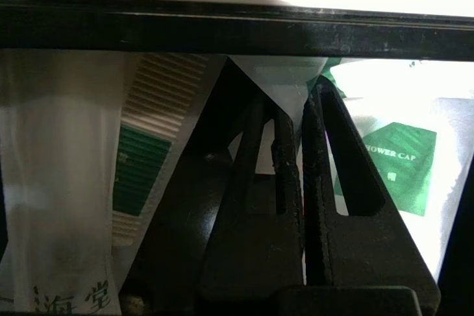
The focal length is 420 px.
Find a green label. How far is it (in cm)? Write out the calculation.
Position in the image: (143, 148)
Opposite edges: (119, 211), (146, 134)
Apparent size = √((146 − 119)² + (211 − 134)²) = 82 px
Real size ≈ 2.6 cm
Distance = focal length × real size / apparent size = 420 × 2.6 / 82 = 13.3 cm
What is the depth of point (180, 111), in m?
0.13
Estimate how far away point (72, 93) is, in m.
0.11
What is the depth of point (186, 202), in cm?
14.9
